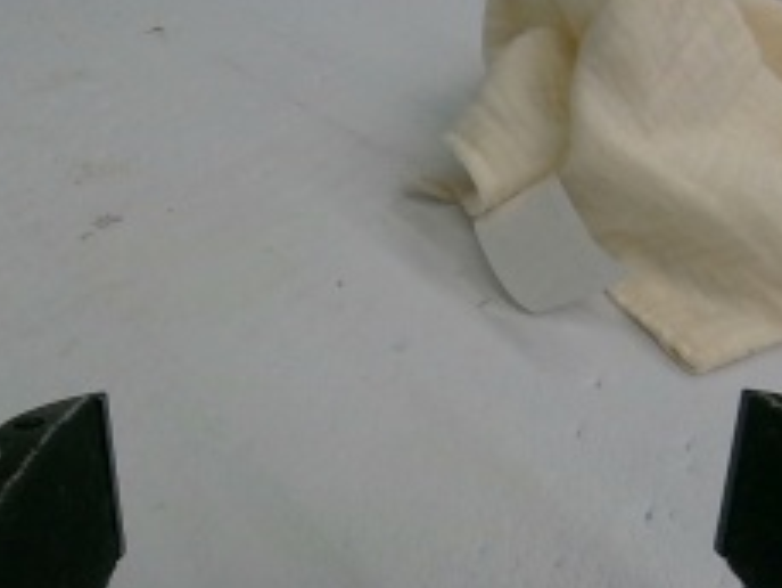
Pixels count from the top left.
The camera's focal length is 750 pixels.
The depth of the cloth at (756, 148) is 21.9 centimetres.
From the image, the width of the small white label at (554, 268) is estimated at 2.8 centimetres.
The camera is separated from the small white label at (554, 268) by 21.4 centimetres.
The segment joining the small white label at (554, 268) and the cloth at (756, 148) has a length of 7.2 centimetres.
